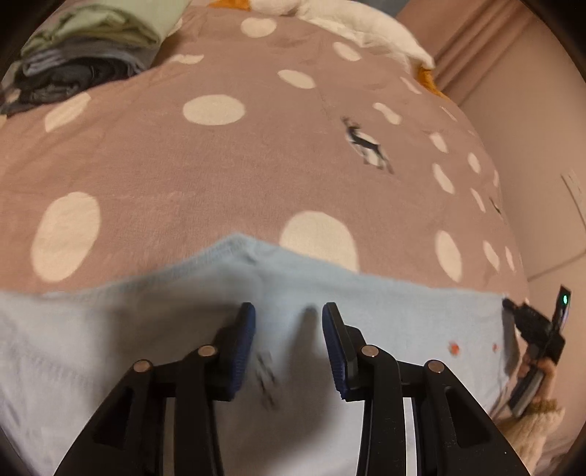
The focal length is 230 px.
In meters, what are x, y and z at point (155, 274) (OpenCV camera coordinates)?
(-0.076, 0.013, 0.108)

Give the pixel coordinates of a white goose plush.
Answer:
(359, 26)

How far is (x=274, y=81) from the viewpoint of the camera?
271 millimetres

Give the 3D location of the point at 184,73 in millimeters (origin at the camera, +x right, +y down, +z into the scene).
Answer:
(-147, -244, 211)

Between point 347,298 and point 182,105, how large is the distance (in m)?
0.249

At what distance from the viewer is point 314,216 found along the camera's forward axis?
7.23 inches

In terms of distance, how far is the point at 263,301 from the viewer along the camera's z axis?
5.09 inches

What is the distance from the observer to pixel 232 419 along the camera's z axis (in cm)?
9.6

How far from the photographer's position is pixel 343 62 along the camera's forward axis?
343 mm

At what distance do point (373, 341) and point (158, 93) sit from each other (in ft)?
1.090

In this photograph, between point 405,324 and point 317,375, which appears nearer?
point 317,375

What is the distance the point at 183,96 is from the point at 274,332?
0.853ft

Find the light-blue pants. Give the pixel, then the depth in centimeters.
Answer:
[109, 329], 8.5 centimeters

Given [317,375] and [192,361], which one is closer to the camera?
[192,361]

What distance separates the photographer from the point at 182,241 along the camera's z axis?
0.134 meters

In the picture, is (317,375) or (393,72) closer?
(317,375)

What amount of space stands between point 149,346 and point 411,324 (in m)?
0.196

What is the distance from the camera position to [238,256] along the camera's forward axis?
0.134 m

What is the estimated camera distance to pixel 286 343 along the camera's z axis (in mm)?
125

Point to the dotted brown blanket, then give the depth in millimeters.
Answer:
(182, 164), 157 millimeters
